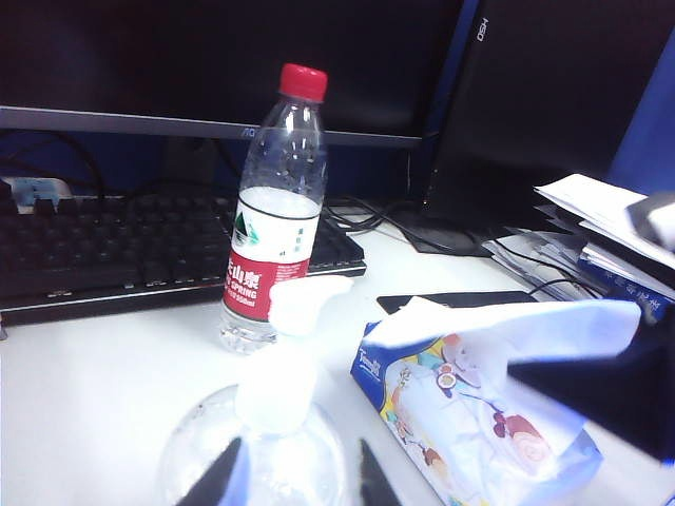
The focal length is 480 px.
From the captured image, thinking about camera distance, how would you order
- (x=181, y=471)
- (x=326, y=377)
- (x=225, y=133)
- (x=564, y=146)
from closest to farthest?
(x=181, y=471)
(x=326, y=377)
(x=225, y=133)
(x=564, y=146)

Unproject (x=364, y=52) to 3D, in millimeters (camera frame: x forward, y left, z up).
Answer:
(548, -20, 231)

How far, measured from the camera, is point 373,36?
0.547 metres

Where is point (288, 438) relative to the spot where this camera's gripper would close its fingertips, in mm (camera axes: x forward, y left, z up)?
(99, 14, -37)

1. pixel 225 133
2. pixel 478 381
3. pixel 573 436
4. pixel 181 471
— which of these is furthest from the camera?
pixel 225 133

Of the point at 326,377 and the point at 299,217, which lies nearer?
the point at 299,217

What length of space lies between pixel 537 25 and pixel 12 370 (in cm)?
67.1

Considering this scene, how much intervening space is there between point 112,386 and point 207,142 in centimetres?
29.0

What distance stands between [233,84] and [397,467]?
0.361m

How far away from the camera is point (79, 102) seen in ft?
1.221

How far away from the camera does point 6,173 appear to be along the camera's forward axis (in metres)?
0.493

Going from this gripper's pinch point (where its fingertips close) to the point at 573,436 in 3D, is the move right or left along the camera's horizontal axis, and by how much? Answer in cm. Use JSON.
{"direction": "right", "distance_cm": 13.8}

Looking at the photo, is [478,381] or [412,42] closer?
[478,381]

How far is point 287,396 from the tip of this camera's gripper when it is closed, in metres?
0.092

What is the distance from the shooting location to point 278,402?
0.605 ft

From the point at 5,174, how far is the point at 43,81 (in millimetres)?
198

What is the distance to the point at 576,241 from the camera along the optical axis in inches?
26.53

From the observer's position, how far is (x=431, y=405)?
0.314 metres

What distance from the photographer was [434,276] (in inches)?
24.43

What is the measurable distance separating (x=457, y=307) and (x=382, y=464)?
26.4cm

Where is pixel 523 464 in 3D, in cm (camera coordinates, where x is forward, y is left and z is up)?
(27.6, -10.2, -12.1)

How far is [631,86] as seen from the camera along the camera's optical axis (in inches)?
28.08

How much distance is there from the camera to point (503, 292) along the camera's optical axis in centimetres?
62.3

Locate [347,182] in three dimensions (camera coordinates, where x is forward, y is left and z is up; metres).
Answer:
(0.778, -0.002, 0.116)

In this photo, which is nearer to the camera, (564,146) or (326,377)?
(326,377)

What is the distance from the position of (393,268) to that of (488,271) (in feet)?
0.524

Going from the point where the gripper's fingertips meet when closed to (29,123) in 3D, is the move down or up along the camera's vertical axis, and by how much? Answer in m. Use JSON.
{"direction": "up", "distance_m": 0.133}
